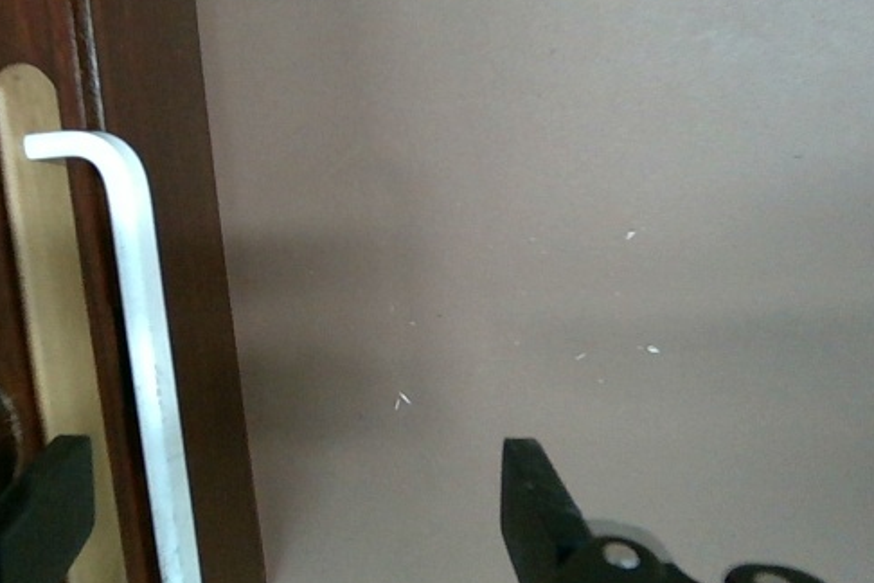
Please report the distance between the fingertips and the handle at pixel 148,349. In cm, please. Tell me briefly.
6.2 centimetres, roughly.
